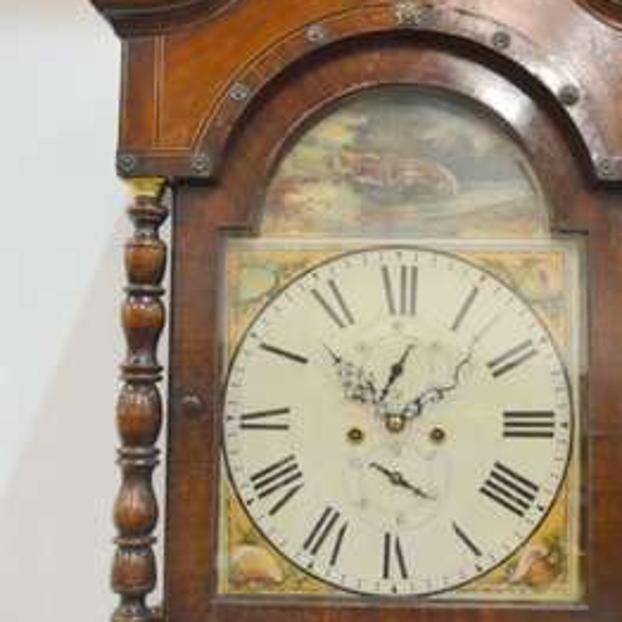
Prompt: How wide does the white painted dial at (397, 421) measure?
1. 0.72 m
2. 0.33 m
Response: 2

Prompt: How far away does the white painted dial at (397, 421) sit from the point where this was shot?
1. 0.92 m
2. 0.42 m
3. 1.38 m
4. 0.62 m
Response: 3

